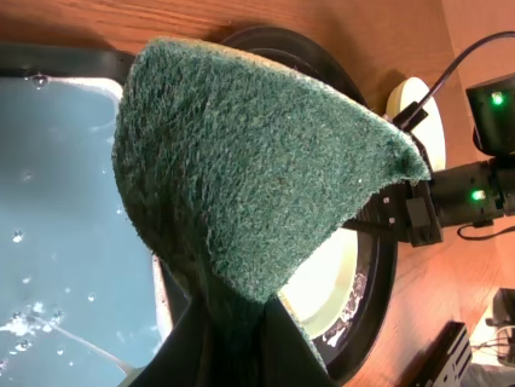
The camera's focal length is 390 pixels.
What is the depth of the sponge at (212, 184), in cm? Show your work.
Real size ~ 5.3 cm
Edges: (149, 247), (318, 81)
Size in pixels = sqrt((318 - 149)**2 + (247 - 81)**2) = 237 px
Distance = focal length * real size / size in pixels = 390 * 5.3 / 237 = 8.7 cm
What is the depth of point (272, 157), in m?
0.081
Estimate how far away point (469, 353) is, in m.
0.635
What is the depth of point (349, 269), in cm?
45.0
